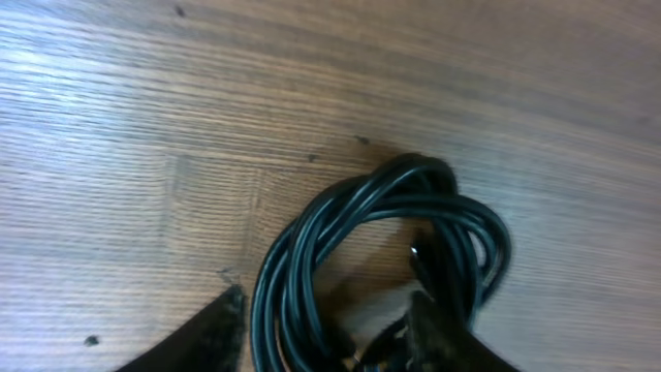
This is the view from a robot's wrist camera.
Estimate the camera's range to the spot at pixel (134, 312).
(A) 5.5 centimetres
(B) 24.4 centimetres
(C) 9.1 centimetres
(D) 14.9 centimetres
D
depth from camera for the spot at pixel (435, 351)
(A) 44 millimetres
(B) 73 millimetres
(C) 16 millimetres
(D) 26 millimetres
B
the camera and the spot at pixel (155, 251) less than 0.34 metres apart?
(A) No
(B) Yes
B
